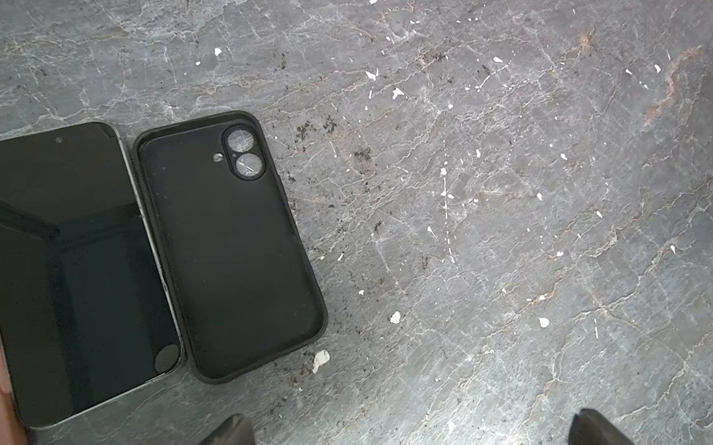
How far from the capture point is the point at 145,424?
199 millimetres

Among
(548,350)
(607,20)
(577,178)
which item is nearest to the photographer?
(548,350)

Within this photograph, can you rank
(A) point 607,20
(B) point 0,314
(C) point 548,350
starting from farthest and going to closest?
(A) point 607,20, (C) point 548,350, (B) point 0,314

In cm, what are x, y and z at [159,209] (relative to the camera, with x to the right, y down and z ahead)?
(-11.5, -0.7, 23.7)

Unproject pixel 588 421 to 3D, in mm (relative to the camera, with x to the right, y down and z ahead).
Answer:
(55, 44, 75)

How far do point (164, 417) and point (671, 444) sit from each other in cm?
33.3

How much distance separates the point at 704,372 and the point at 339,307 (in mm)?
298

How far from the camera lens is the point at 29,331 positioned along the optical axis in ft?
0.676

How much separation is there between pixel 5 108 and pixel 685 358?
49.6cm

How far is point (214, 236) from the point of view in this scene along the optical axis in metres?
0.235

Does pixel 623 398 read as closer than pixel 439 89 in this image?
Yes

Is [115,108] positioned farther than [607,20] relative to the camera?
No

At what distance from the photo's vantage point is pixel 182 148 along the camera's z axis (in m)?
0.251

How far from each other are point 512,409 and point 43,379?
259mm

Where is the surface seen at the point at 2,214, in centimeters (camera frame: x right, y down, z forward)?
(-18.5, -0.3, 22.3)

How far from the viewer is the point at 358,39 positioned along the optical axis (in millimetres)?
304

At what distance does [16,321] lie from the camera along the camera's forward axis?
20.7cm

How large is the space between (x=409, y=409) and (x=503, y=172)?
0.607ft

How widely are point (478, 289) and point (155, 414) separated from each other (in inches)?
7.94

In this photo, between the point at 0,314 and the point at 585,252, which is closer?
the point at 0,314

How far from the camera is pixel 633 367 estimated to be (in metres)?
0.235

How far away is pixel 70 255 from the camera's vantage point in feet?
0.723

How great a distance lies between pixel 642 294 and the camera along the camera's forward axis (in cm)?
25.7
